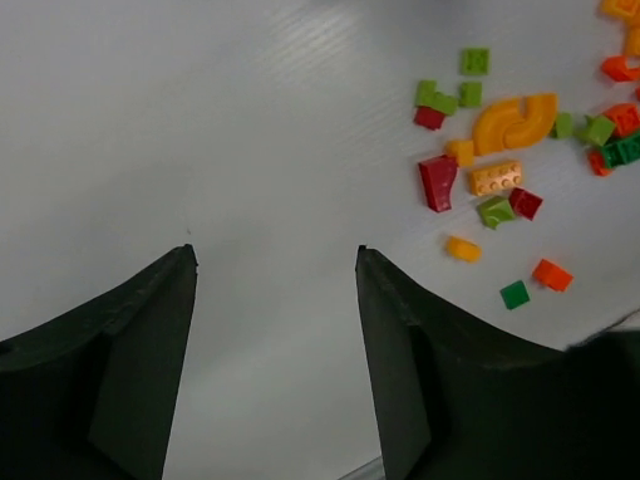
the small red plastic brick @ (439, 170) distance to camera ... 30 cm.
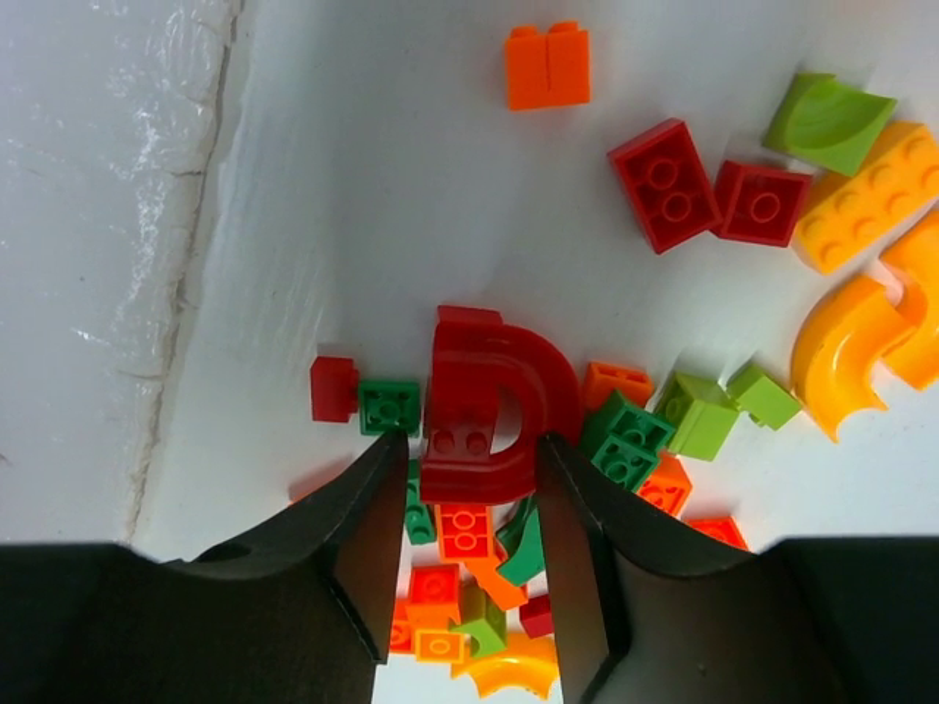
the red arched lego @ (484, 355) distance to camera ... 14 cm.
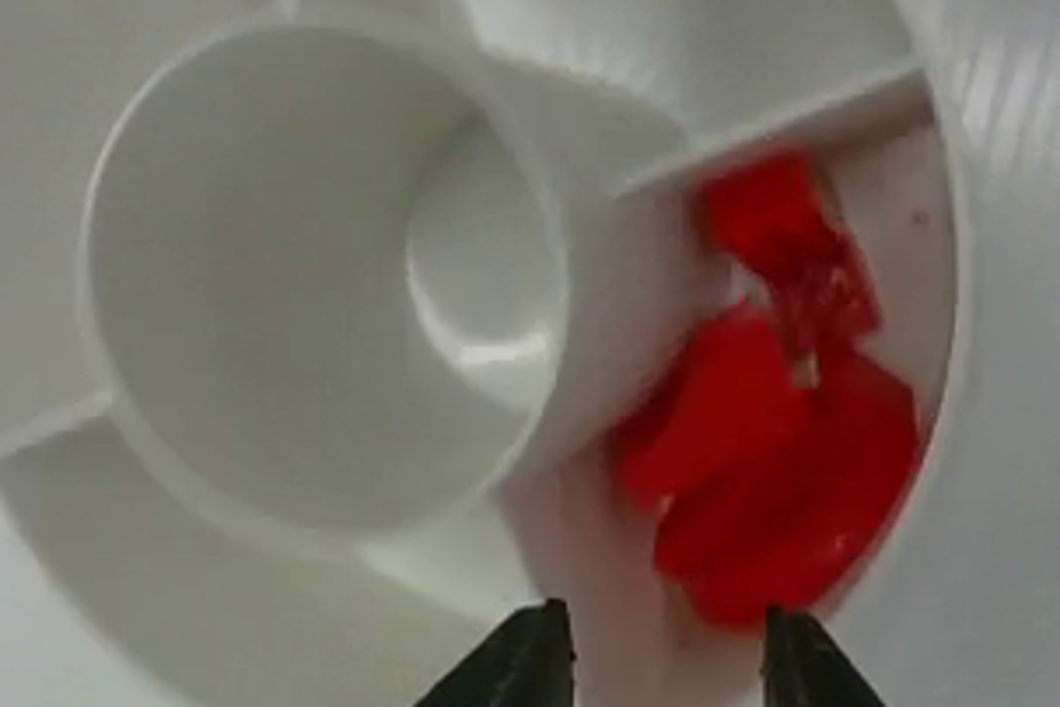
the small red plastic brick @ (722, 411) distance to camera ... 21 cm.
